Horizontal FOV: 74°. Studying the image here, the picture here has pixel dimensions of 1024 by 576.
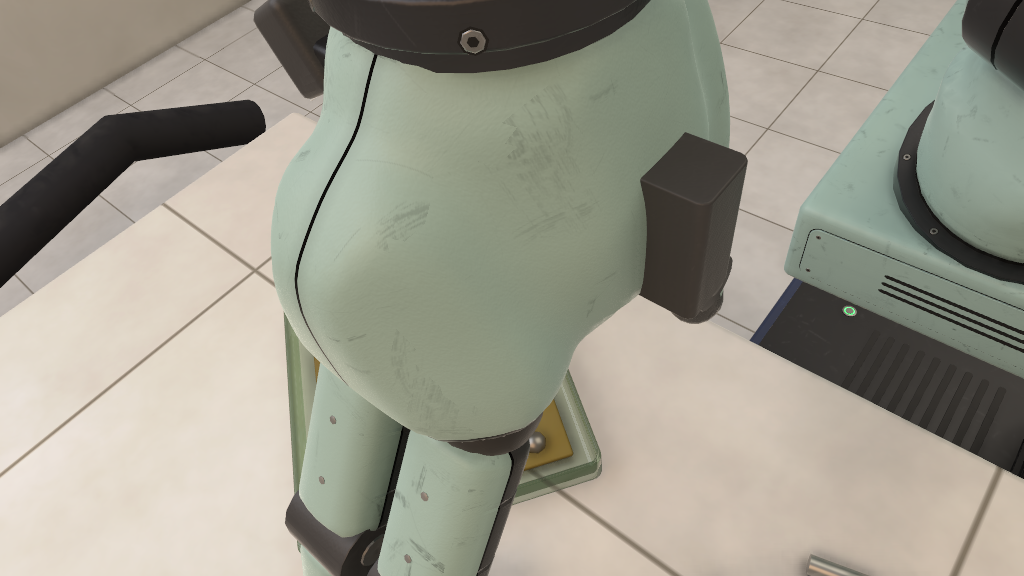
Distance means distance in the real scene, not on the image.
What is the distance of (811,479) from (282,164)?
573 millimetres

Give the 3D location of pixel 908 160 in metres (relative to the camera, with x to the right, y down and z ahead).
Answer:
(0.285, -0.092, 0.486)

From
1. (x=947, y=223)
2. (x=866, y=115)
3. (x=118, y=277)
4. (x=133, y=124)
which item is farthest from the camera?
(x=866, y=115)

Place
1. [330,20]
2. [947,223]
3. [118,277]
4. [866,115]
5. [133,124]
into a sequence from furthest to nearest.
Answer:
[866,115]
[133,124]
[118,277]
[947,223]
[330,20]

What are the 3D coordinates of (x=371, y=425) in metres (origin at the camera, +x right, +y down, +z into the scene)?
(-0.032, 0.031, 0.153)

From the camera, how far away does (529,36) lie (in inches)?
3.46

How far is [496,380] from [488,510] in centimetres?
4.1

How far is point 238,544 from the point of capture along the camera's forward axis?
17.86 inches

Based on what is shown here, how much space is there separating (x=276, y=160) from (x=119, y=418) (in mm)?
306

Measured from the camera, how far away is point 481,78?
0.096 meters

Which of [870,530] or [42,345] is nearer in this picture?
[870,530]

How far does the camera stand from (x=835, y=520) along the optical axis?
414 mm

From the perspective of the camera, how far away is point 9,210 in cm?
132.4

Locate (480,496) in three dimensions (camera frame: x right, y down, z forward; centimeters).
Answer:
(-0.6, 4.3, 13.8)

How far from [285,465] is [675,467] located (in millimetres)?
275

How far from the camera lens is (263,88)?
221.6 centimetres

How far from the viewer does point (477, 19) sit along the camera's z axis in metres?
0.085

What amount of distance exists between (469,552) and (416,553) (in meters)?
0.012

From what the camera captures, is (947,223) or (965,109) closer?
(965,109)

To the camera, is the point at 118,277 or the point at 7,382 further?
the point at 118,277

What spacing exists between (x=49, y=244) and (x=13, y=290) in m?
0.162

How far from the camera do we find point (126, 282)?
2.060ft

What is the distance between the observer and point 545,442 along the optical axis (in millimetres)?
462
